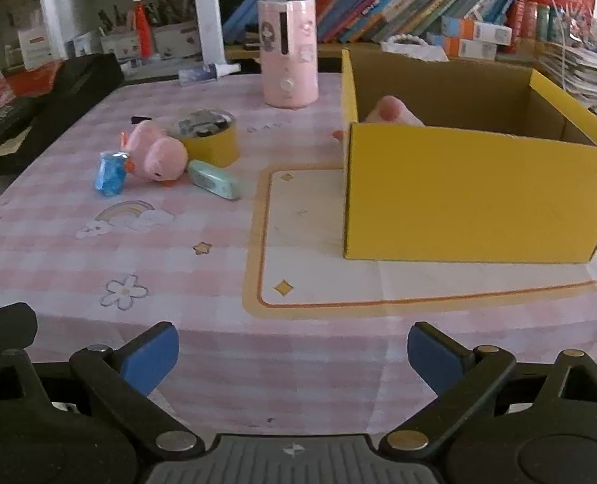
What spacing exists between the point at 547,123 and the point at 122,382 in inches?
17.95

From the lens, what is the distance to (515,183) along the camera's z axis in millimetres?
252

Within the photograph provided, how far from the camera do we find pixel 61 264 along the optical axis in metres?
0.317

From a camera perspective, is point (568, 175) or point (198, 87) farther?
point (198, 87)

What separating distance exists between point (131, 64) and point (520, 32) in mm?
889

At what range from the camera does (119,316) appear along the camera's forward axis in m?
0.274

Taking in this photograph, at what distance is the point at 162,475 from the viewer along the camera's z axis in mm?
47

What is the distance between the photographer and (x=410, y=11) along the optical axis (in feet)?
2.271

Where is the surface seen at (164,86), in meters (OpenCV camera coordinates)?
(-0.261, -0.303, 0.692)

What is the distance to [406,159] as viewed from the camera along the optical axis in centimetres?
25.0

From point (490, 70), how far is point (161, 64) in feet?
2.307

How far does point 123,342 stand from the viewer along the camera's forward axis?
0.275m

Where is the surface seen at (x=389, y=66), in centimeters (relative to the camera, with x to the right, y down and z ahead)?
(10.3, -19.7, 40.2)

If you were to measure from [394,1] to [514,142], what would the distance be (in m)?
0.621

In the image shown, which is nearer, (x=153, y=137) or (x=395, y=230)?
(x=395, y=230)

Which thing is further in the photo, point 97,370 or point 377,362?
point 377,362

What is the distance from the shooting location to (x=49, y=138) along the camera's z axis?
531mm
